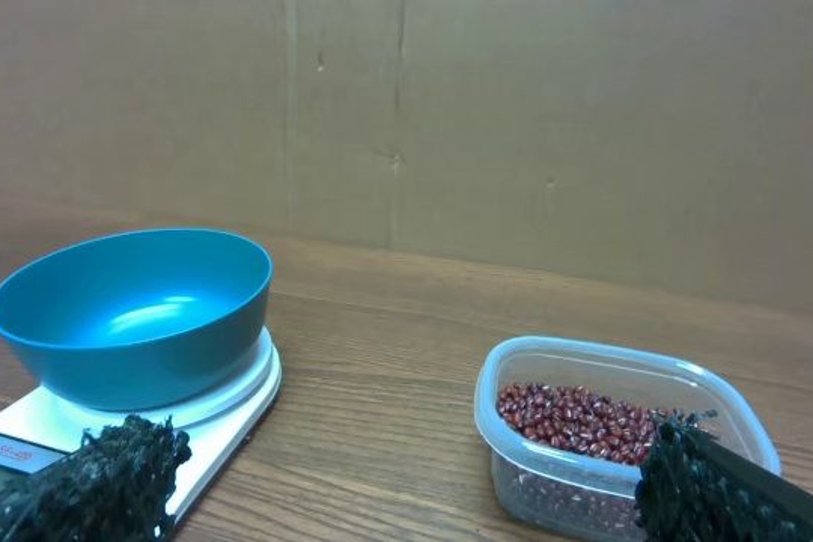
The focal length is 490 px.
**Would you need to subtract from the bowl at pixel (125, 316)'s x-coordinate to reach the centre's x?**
No.

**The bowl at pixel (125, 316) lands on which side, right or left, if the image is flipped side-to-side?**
Right.

